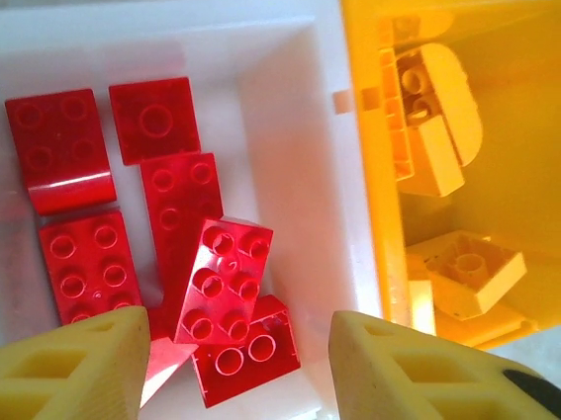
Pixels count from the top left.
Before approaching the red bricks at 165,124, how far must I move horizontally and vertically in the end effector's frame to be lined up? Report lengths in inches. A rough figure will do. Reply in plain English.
Aligning the claw with the red bricks at 165,124 in the gripper's frame takes 1in left and 1in up.
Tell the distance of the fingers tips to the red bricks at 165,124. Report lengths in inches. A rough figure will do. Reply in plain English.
The red bricks at 165,124 is located 4in from the end effector's fingertips.
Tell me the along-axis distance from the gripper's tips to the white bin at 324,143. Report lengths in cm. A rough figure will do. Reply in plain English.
Along the gripper's pointing direction, the white bin at 324,143 lies ahead of the fingertips by 5cm.
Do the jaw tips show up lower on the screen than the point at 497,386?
No.
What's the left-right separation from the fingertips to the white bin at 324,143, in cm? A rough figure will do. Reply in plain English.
Lining my fingers up with the white bin at 324,143 takes a sideways move of 3cm right.
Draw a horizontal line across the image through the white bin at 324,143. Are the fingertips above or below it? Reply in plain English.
The fingertips appear below the white bin at 324,143 in the image.
